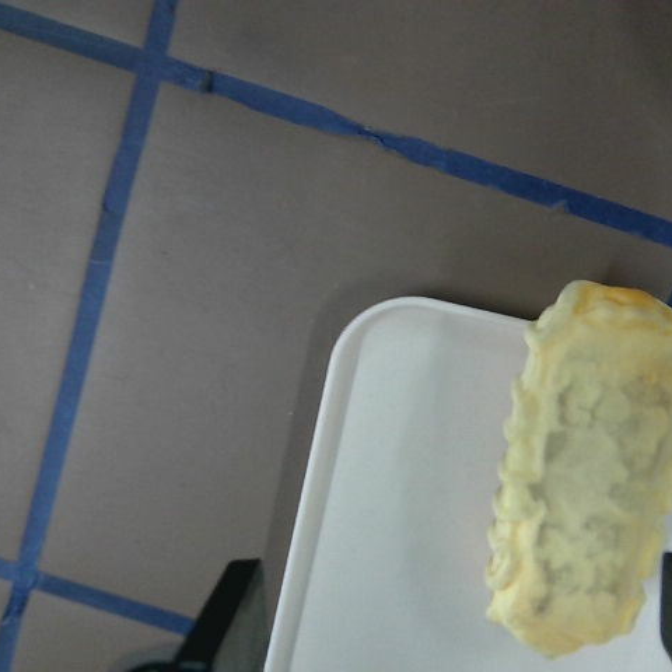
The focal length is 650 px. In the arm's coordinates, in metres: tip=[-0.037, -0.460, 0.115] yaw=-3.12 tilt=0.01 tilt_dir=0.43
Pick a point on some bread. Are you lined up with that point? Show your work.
Bread: pixel (611, 385)
Where the gripper would land: (441, 435)
Offset right in the image ≈ 0.060 m
Offset up in the image ≈ 0.031 m
Image right, in the arm's axes = (cos(yaw), sin(yaw)) = (cos(-3.12), sin(-3.12)) = (-1.000, -0.022)
Image up, in the arm's axes = (-sin(yaw), cos(yaw)) = (0.022, -1.000)
Move = offset right × image right + offset up × image up = 0.060 × (-1.000, -0.022) + 0.031 × (0.022, -1.000) = (-0.059, -0.032) m
New position = tip + move = (-0.037, -0.460) + (-0.059, -0.032) = (-0.096, -0.492) m
Length of the move = √((-0.059)² + (-0.032)²) = 0.067 m
Lined up (within 0.02 m)? 0.067 ≥ 0.02, so no
